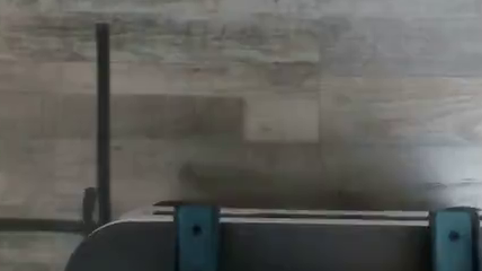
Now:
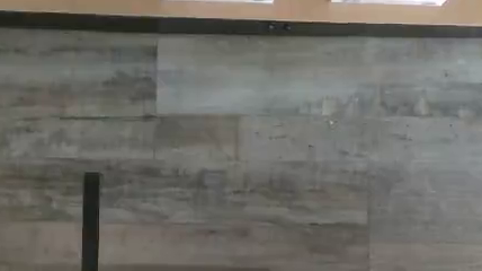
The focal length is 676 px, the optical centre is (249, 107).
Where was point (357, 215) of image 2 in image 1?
[311, 55]
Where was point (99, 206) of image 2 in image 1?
[109, 49]
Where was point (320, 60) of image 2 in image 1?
out of view
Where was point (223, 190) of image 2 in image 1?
[206, 36]
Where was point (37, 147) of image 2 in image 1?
[59, 3]
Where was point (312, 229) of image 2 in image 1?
[276, 67]
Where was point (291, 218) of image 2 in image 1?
[259, 58]
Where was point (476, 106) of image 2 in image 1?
out of view
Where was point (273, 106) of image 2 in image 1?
out of view
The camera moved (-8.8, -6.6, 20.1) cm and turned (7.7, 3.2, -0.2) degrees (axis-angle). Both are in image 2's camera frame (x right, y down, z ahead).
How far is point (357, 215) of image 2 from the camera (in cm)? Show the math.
Match in image 1: (311, 55)
Lens distortion: small
Without the rotation = (311, 55) rotated by (-7.7, -3.2, 0.2) degrees = (273, 146)
Disparity in x = 273 - 357 = -84 px
Pixels from centre = 273 - 249 = 24 px
Depth = (focal length * move right - pixels from centre * move ahead) / disparity = (676 * (-8.8) - 24 * 20.1) / (-84) = (-5948.8 - 482.4) / (-84) = -6431.2 / (-84) = 76.6 cm
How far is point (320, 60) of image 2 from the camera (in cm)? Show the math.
Match in image 1: out of view, so can't triangulate
Depth by eye ~ 80.2 cm
